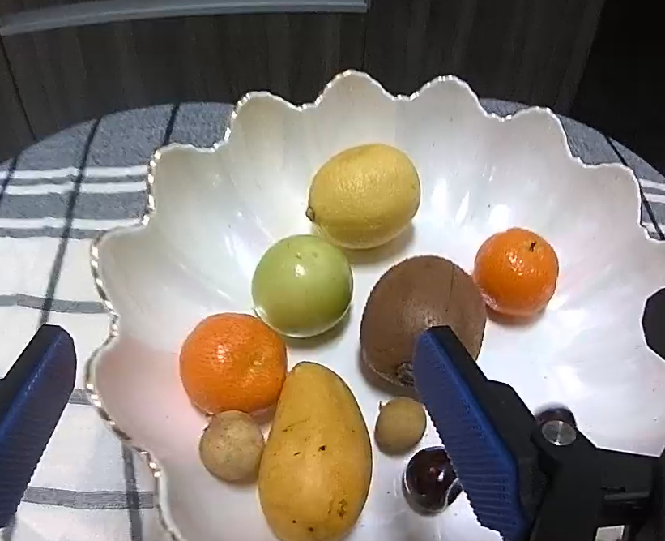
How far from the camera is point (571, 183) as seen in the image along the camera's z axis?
0.878 ft

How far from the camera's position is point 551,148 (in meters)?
0.273

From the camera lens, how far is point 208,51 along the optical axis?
2.270ft

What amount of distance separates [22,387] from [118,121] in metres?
0.319

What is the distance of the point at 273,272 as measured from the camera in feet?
0.721

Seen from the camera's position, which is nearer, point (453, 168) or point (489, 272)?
point (489, 272)

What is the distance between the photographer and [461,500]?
20.1 cm

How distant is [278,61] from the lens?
28.49 inches

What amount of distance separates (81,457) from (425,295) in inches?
6.70

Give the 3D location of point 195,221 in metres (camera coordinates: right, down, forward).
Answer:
(-0.068, -0.024, 0.241)

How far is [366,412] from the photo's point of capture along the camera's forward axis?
22.5 centimetres

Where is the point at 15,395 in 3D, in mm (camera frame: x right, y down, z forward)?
(-58, 26, 78)

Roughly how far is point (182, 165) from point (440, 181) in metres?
0.154

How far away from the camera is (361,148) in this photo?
25.3 centimetres

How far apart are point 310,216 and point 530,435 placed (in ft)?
0.606

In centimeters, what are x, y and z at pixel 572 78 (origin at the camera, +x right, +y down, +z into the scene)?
(44.8, -32.2, 78.0)

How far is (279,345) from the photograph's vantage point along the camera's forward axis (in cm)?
20.2

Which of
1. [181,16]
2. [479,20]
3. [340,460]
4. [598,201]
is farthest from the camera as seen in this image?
[479,20]

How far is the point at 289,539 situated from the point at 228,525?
2.2 centimetres

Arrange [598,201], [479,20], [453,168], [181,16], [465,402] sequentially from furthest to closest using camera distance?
[479,20] > [181,16] > [453,168] > [598,201] > [465,402]

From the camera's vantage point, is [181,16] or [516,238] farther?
[181,16]

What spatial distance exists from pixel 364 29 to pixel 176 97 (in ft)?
1.069
